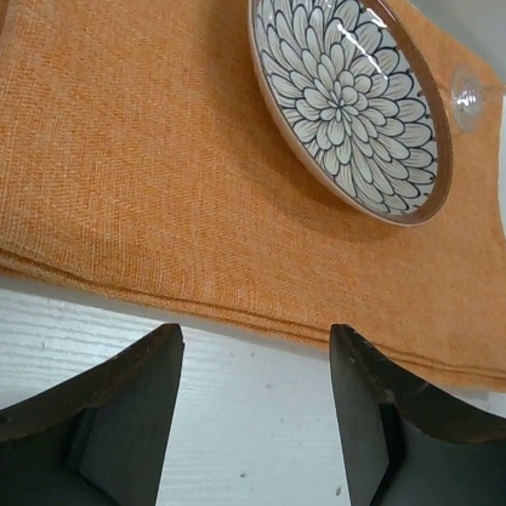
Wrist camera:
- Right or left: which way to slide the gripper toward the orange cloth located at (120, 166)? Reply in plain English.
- Left.
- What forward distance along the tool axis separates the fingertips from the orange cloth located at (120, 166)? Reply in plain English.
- Roughly 10cm ahead of the tips.
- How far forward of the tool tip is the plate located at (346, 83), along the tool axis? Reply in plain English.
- Still 27cm.
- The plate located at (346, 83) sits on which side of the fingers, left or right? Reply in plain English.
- Right, as far as I can tell.
